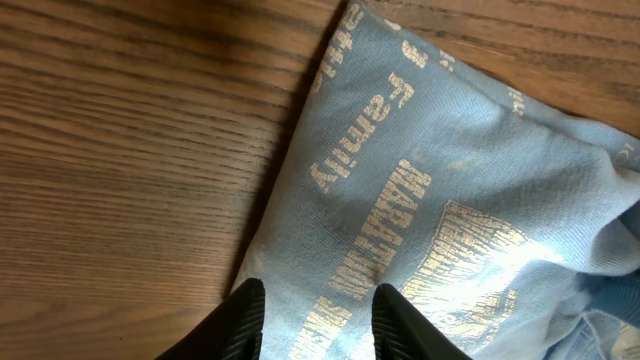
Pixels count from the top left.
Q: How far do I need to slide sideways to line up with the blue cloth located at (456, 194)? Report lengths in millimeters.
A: 48 right
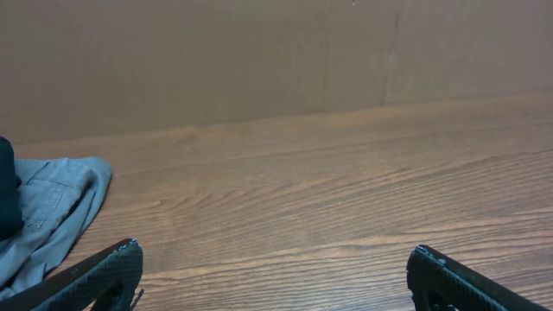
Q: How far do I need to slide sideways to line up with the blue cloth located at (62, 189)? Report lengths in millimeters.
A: 263 left
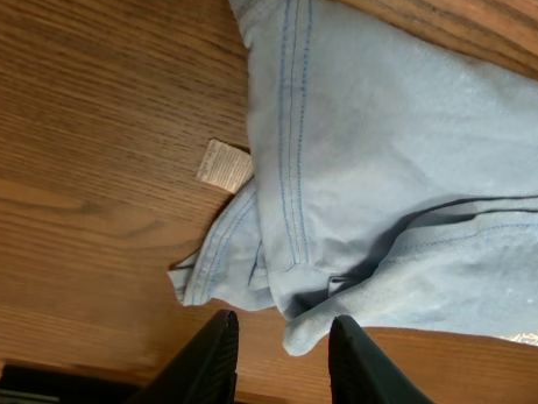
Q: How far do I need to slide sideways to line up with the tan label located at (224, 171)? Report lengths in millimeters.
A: 32 left
